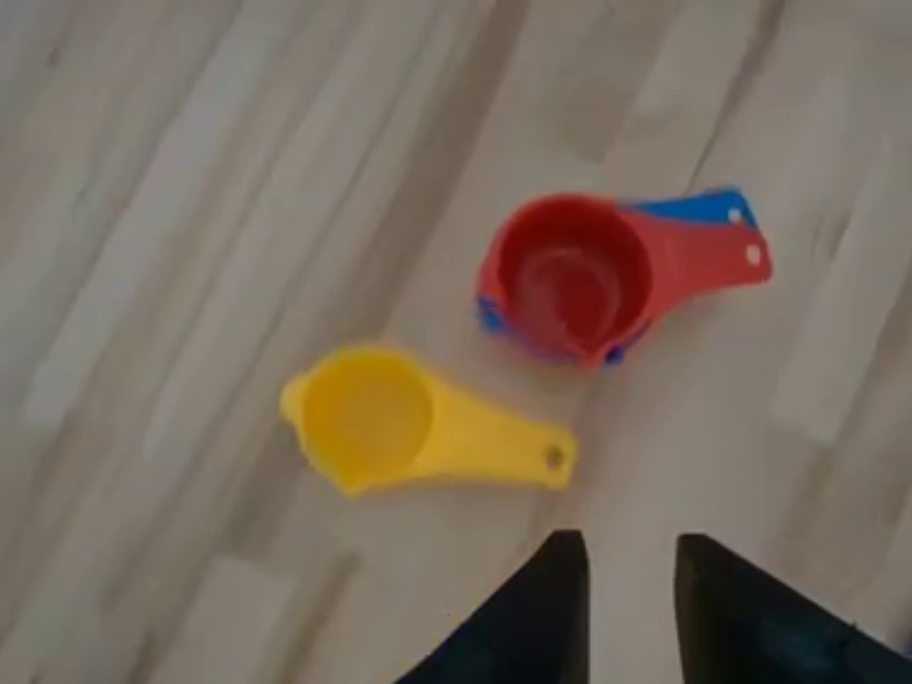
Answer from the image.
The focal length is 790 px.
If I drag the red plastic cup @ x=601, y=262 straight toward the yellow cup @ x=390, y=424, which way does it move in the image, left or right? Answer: Left
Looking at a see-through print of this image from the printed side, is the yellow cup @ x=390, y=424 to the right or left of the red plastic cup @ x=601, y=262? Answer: Left
